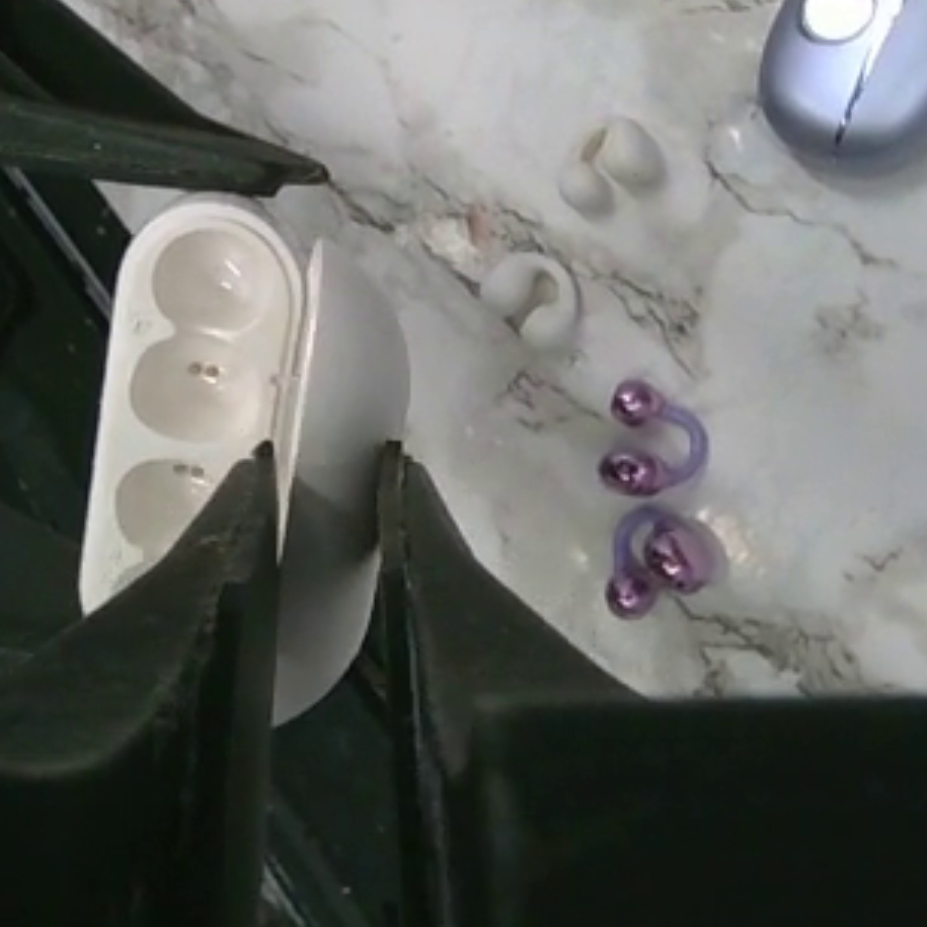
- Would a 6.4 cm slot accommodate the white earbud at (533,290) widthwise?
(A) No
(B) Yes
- (B) Yes
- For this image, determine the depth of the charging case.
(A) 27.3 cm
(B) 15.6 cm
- (B) 15.6 cm
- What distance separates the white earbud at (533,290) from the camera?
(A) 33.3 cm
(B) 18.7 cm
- (A) 33.3 cm
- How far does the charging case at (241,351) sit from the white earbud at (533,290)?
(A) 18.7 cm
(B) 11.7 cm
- (A) 18.7 cm
